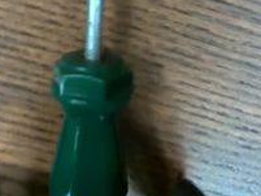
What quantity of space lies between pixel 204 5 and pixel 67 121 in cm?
3.5

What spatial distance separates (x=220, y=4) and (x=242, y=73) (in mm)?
16

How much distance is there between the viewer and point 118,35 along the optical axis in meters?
0.086

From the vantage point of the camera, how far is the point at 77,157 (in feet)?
0.266

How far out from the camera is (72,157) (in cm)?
8.1

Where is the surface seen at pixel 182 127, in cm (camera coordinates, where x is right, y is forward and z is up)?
(1.1, 9.5, -0.6)

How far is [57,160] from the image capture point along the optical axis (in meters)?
0.083

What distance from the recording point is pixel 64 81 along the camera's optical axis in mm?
77

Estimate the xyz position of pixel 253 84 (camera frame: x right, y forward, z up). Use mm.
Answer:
(26, 92, 3)

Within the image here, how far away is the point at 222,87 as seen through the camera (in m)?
0.092

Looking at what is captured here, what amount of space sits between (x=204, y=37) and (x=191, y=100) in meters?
0.014

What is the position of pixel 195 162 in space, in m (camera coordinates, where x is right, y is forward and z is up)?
(0.014, 0.099, -0.014)

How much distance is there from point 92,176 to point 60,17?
0.032m

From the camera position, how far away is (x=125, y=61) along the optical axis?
0.088 metres

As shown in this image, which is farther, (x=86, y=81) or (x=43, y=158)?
(x=43, y=158)

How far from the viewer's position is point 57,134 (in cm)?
9.4

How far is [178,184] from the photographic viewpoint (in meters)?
0.091
